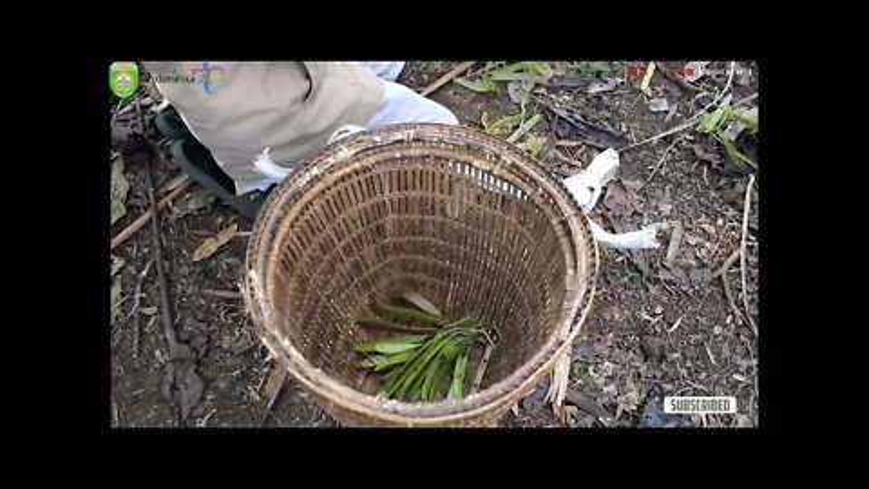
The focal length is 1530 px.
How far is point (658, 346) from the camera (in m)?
1.892
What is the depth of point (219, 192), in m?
1.906
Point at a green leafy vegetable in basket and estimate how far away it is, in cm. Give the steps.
Pixel: (419, 350)
Edge pixels: (357, 350), (489, 339)
Apparent size = sqrt((489 - 357)**2 + (350 - 339)**2) = 132 px
Real size ~ 15.8 cm
Depth = focal length * real size / apparent size = 1530 * 15.8 / 132 = 183.1 cm
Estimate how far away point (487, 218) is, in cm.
179.4
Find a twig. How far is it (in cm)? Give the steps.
Pixel: (158, 239)
Edge pixels: (138, 98), (172, 355)
Apparent size = sqrt((172 - 138)**2 + (355 - 98)**2) = 259 px
Real size ~ 31.7 cm
Depth = focal length * real size / apparent size = 1530 * 31.7 / 259 = 187.3 cm
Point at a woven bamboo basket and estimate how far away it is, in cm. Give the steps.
Pixel: (429, 250)
Edge pixels: (248, 272), (596, 258)
Apparent size = sqrt((596 - 248)**2 + (272 - 258)**2) = 348 px
Real size ~ 40.0 cm
Depth = focal length * real size / apparent size = 1530 * 40.0 / 348 = 175.9 cm
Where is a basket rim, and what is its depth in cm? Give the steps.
Pixel: (440, 406)
Edge pixels: (245, 268), (596, 283)
Apparent size = sqrt((596 - 245)**2 + (283 - 268)**2) = 351 px
Real size ~ 37.5 cm
Depth = focal length * real size / apparent size = 1530 * 37.5 / 351 = 163.5 cm
